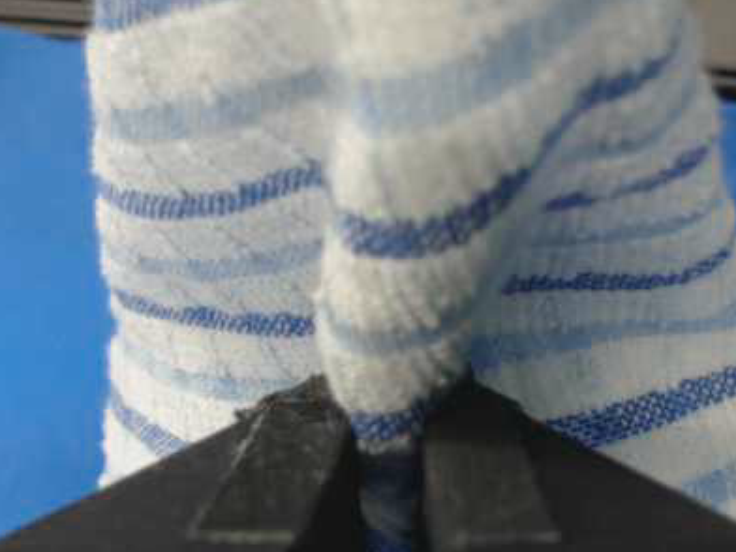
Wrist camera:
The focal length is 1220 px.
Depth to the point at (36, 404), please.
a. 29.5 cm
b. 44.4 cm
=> b
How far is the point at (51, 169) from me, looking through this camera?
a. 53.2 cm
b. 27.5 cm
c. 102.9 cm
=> a
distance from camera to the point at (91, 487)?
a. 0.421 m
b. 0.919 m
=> a
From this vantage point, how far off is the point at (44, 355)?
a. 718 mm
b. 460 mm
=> b
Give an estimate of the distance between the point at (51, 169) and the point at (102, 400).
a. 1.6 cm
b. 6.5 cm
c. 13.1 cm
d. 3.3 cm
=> c
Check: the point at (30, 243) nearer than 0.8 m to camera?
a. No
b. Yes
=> b
